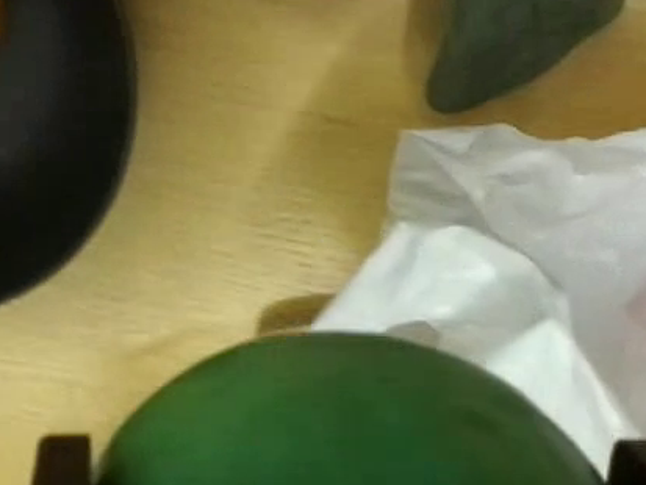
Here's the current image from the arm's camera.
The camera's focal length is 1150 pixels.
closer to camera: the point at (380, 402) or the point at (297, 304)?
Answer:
The point at (380, 402), I think.
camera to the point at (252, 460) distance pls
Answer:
The point at (252, 460) sits about 5.2 in away.
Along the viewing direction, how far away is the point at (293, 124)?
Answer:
It's about 16.4 in away.
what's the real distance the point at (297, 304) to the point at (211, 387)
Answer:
That's roughly 11.9 in.
